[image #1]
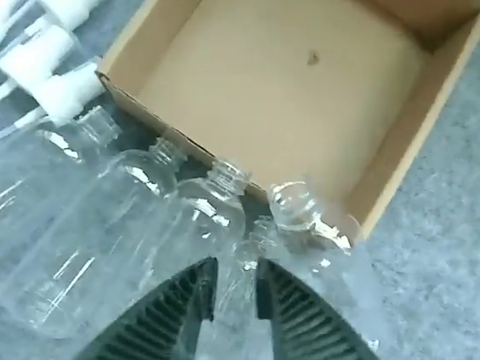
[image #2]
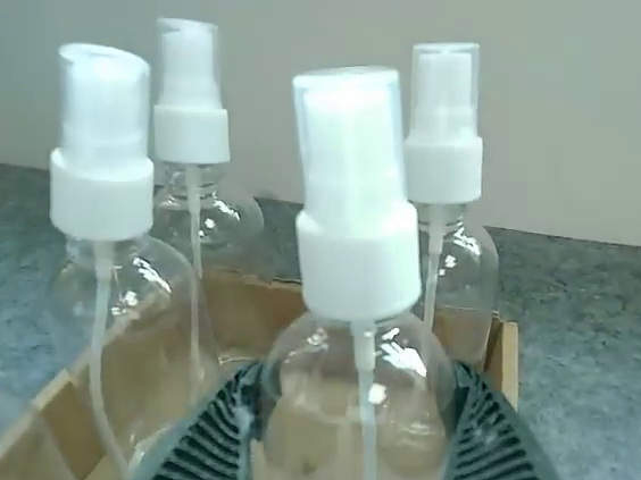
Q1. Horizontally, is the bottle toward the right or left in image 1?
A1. Left.

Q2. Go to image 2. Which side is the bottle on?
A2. Right.

